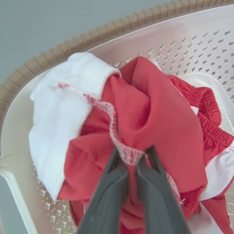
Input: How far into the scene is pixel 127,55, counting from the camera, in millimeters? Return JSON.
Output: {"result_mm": 221}
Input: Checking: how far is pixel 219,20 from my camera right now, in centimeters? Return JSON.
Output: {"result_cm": 21.1}
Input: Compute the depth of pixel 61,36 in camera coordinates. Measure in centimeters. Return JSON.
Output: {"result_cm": 30.1}
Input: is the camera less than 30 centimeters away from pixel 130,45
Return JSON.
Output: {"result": true}
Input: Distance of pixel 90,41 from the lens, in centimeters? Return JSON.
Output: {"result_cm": 17.7}
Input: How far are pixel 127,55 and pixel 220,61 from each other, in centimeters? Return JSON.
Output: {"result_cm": 12.7}
